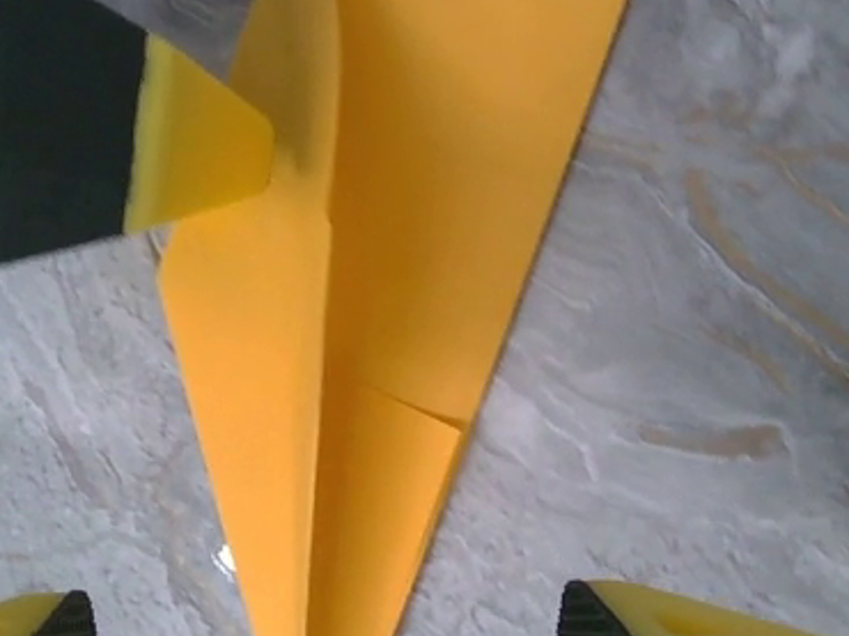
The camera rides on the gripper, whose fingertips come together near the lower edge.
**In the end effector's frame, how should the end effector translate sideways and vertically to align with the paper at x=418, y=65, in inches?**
right: 0.9 in, then up: 1.3 in

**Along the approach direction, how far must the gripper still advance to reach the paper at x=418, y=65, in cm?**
13.1 cm

